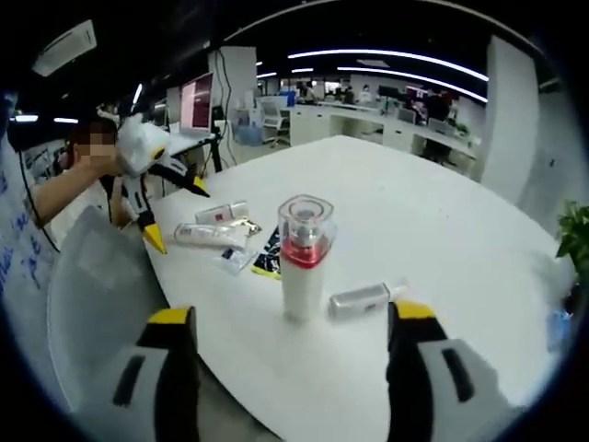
Which one is less deep in the scene, the surface at 336,371 or the surface at 370,70? Tell me briefly.
Should be the surface at 336,371.
Camera-wise, the surface at 393,314 or the surface at 299,97, which is closer? Tell me briefly.
That's the surface at 393,314.
Which object lies further away from the lens, the pump bottle at pixel 304,256 or the surface at 405,148? Tell me briefly.
Farther: the surface at 405,148
I'm checking: the surface at 294,191 further than 100 cm from the camera? True or false?
False.
Let me know the depth of the surface at 368,121. Tell me briefly.
Roughly 209.4 cm from the viewpoint.
